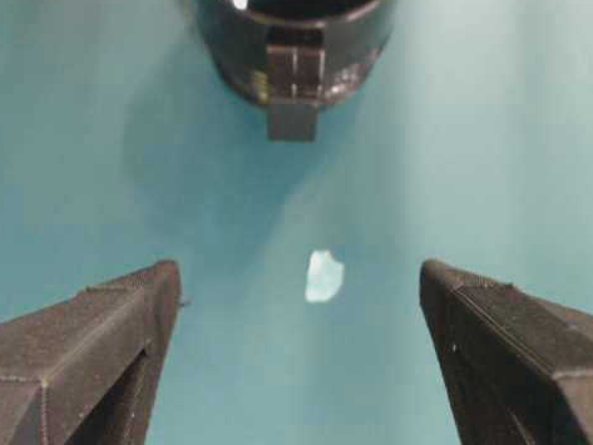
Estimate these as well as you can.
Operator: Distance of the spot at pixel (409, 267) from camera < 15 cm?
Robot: no
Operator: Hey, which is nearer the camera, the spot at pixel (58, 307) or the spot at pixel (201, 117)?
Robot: the spot at pixel (58, 307)
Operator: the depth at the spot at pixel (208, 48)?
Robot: around 30.6 cm
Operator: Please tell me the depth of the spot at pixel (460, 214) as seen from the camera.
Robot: around 29.1 cm
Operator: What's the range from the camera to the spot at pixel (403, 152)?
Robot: around 29.9 cm
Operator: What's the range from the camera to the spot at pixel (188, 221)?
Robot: around 28.7 cm
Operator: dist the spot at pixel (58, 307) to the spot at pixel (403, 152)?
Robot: around 19.4 cm
